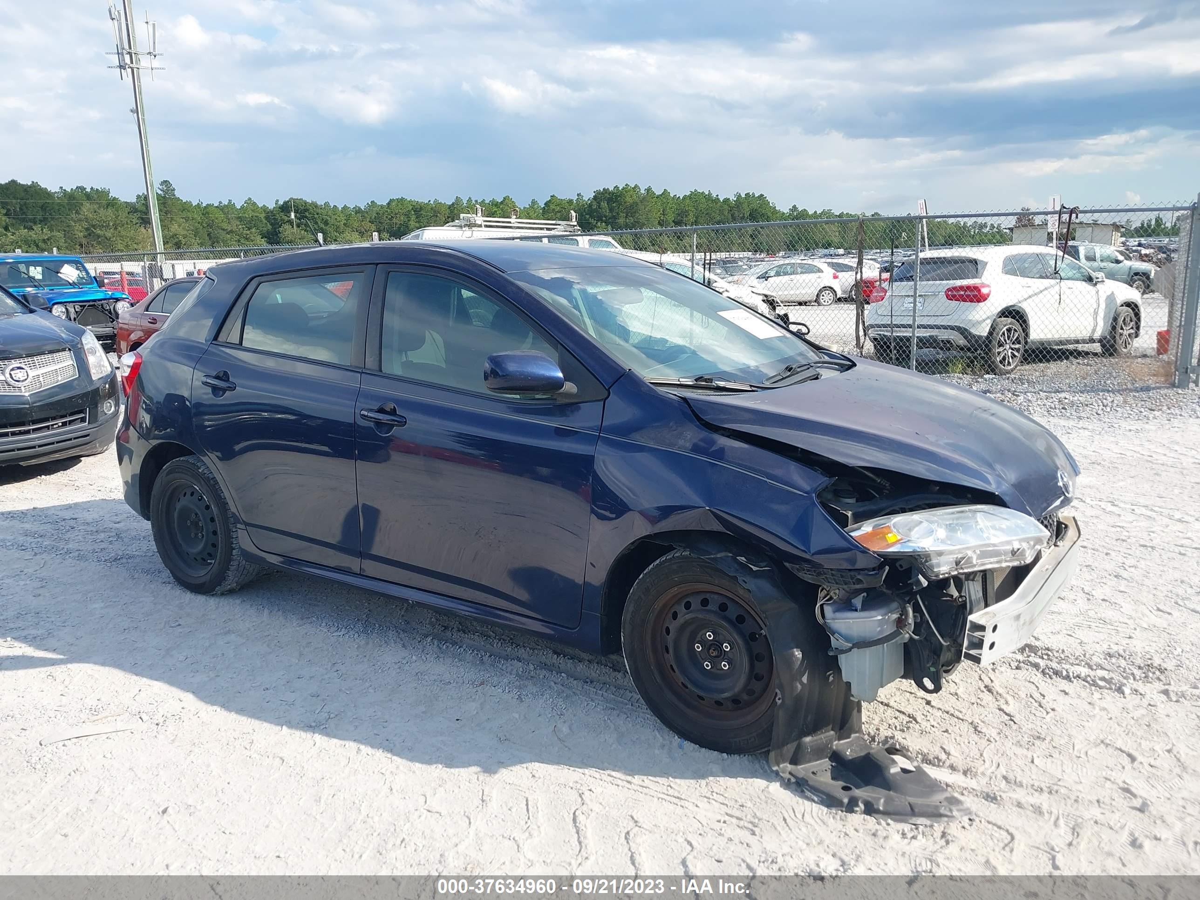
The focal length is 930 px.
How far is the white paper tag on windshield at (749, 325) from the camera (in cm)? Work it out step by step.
Opposite edges: (718, 314), (781, 335)
True size ≈ 33.7 cm
Size in the image = √((781 − 718)² + (335 − 314)²) = 66 px
Depth = focal length × true size / size in the image = 930 × 33.7 / 66 = 474.9 cm
